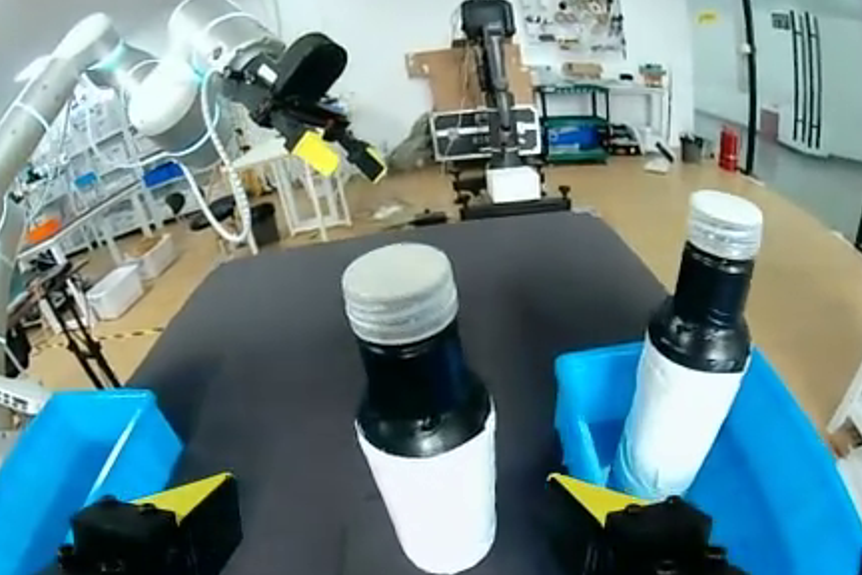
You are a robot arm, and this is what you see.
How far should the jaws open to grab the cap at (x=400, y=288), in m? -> 0.037 m.
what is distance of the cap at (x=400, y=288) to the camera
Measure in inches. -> 5.5 in.
